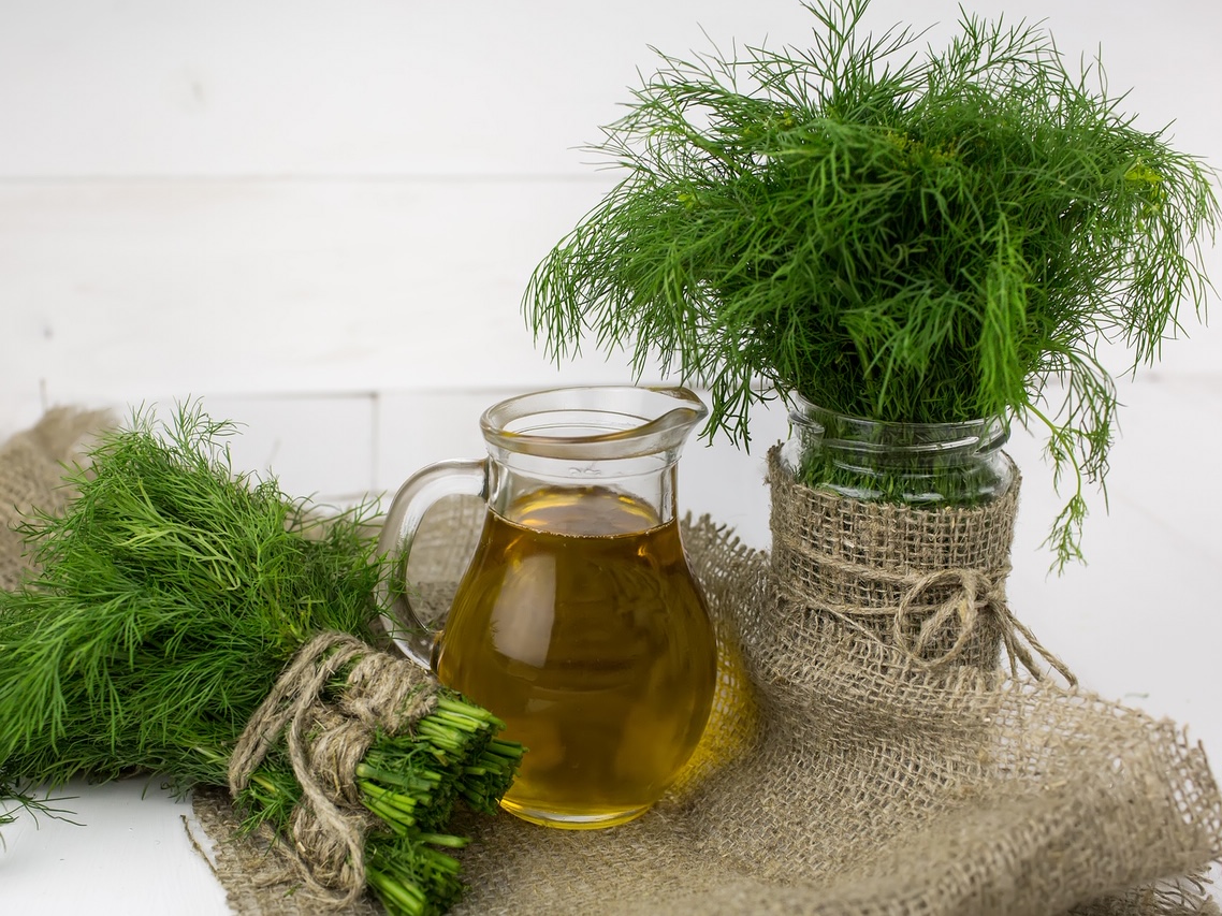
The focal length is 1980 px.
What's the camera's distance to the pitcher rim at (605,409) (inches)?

about 28.1in

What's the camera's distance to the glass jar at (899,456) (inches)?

about 25.6in

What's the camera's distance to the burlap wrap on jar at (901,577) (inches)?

about 25.7in

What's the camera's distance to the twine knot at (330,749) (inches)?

about 24.8in

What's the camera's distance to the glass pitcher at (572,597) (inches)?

about 25.8in

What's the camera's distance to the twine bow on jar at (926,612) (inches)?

about 26.0in

